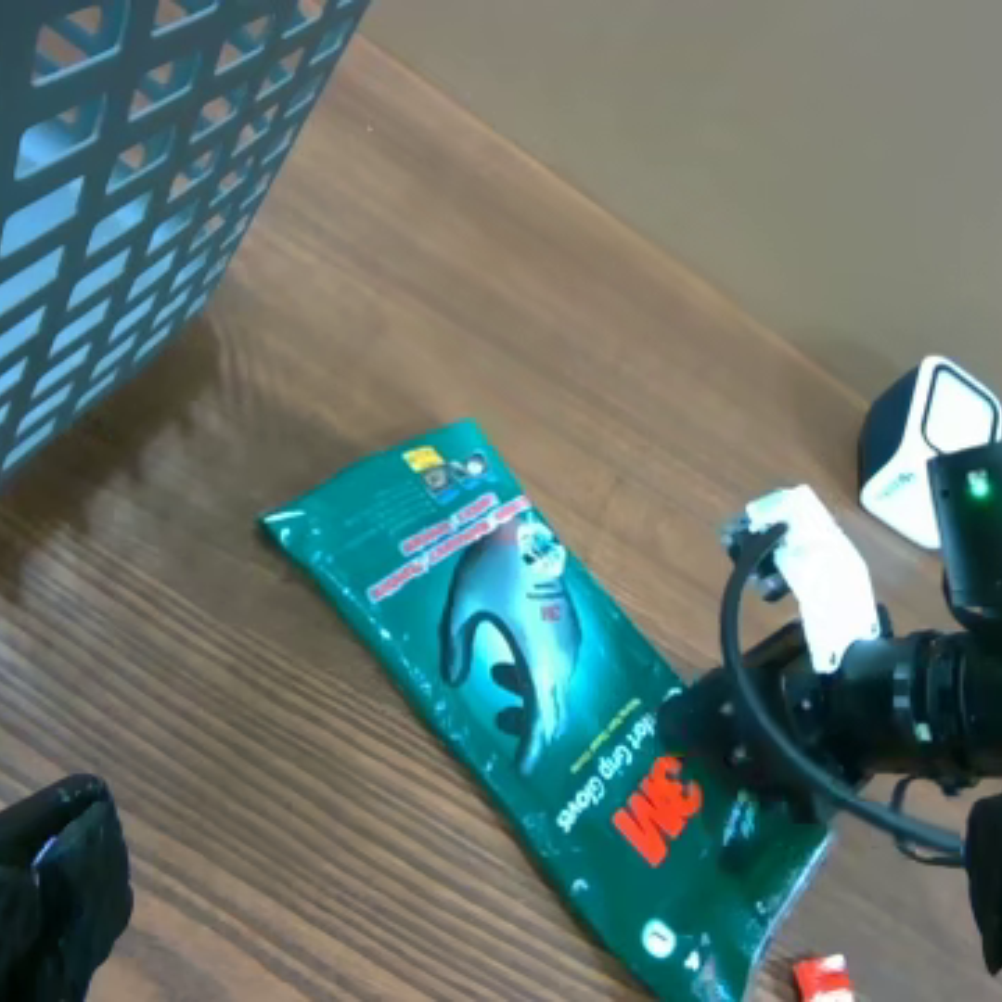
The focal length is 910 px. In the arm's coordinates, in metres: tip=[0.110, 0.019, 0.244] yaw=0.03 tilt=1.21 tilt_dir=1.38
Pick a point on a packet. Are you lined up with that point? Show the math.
Packet: at (524, 669)
Going straight down, the gripper lands: below the picture
Error right in the picture ≈ 0.125 m
Error up in the picture ≈ 0.172 m
Picture right, in the arm's axes = (cos(yaw), sin(yaw)) = (cos(0.03), sin(0.03)) = (1.000, 0.030)
Picture up, in the arm's axes = (-sin(yaw), cos(yaw)) = (-0.030, 1.000)
Move = error right × picture right + error up × picture up = 0.125 × (1.000, 0.030) + 0.172 × (-0.030, 1.000) = (0.120, 0.176) m
New position = tip + move = (0.110, 0.019) + (0.120, 0.176) = (0.230, 0.195) m
Length of the move = √(0.120² + 0.176²) = 0.213 m
Lined up (within 0.02 m)? 0.213 ≥ 0.02, so no
